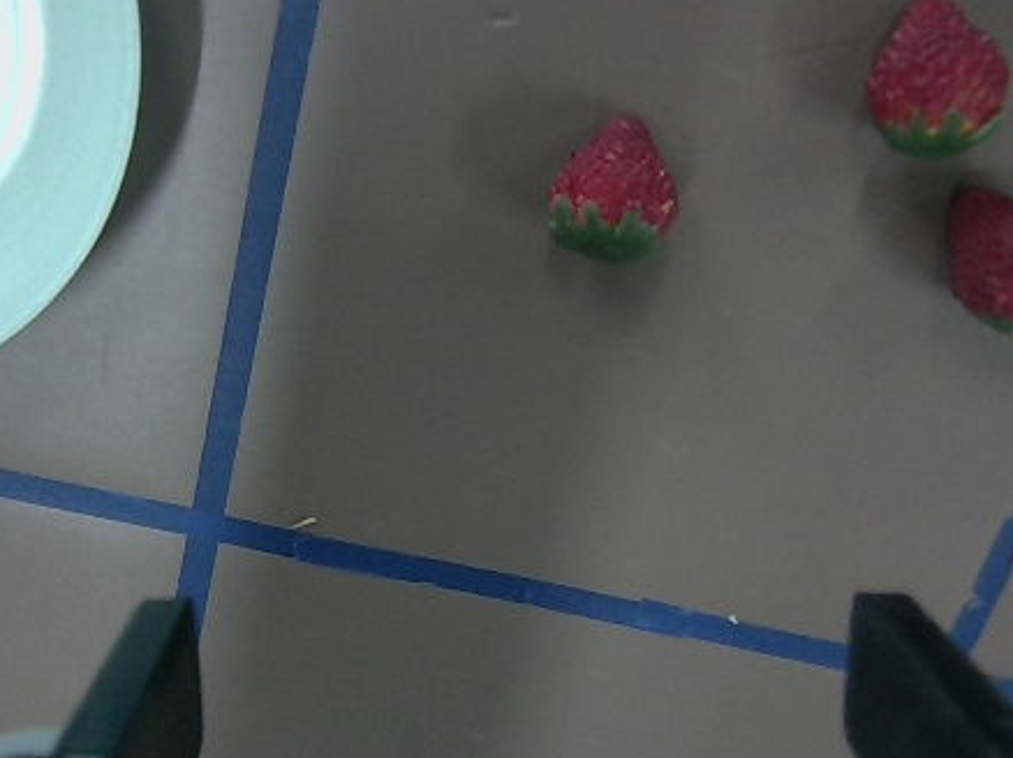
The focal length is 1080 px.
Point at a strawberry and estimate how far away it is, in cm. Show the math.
Pixel: (940, 77)
Endpoints: (886, 40), (986, 133)
Size in the image = √((986 − 886)² + (133 − 40)²) = 137 px
Physical size ≈ 3.2 cm
Depth = focal length × physical size ÷ size in the image = 1080 × 3.2 ÷ 137 = 25.2 cm
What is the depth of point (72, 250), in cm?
27.5
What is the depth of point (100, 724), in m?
0.111
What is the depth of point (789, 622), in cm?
34.0
